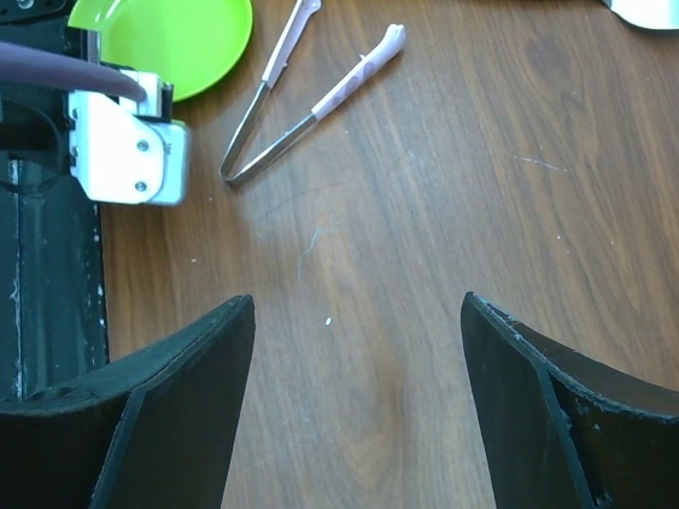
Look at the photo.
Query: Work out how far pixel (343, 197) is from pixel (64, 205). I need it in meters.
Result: 0.218 m.
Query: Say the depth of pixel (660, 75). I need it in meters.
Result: 0.351 m.
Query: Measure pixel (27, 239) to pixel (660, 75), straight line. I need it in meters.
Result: 0.505 m.
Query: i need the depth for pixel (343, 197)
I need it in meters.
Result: 0.356 m.
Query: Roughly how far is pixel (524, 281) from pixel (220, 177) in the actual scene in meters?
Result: 0.239 m.
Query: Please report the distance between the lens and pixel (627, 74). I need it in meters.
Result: 0.354 m.
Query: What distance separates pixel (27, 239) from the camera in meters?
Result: 0.371 m.
